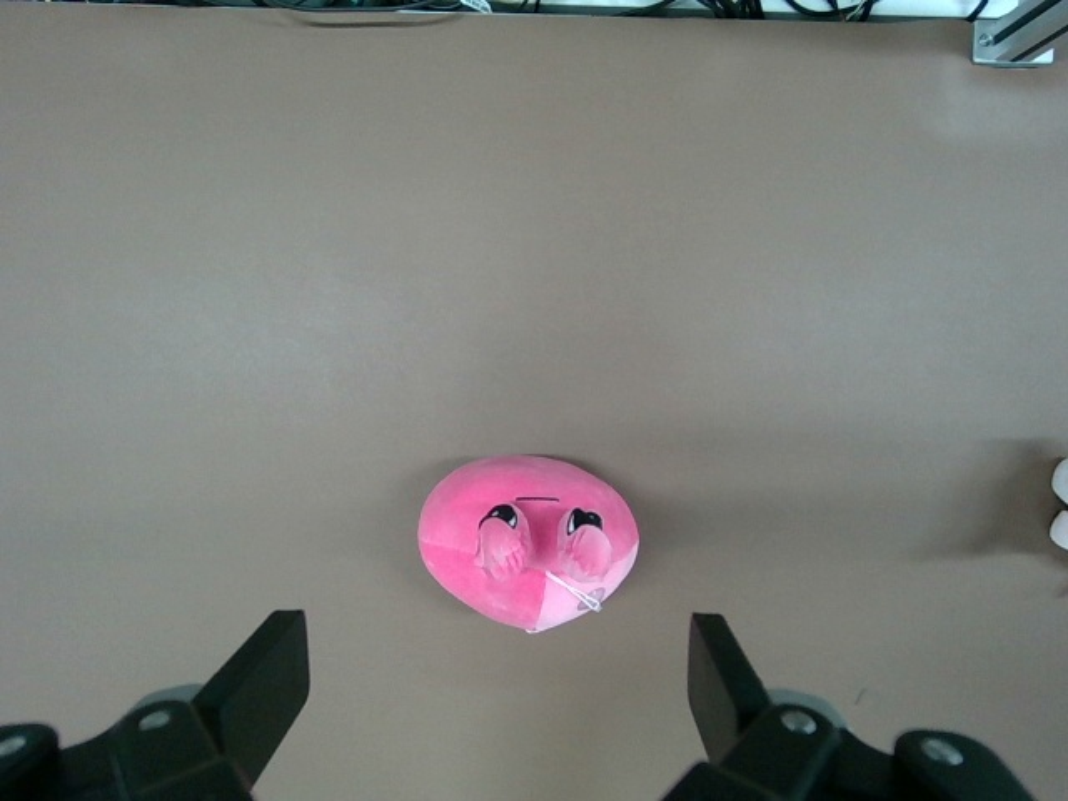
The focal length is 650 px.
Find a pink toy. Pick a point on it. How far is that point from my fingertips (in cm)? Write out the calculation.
Where the fingertips would meet: pixel (498, 652), depth ≈ 16.4 cm
Pink toy: pixel (528, 538), depth ≈ 47.9 cm
Ahead = object depth - fingertip depth = 47.9 - 16.4 = 31.5 cm
Right of the fingertips ≈ 0.2 cm
Down from the fingertips ≈ 3.4 cm
Total distance = √(ahead² + right² + down²) = √(31.5² + 0.2² + 3.4²) = 31.7 cm
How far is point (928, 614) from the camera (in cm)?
66.1
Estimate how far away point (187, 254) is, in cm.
61.6
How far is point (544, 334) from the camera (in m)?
0.633
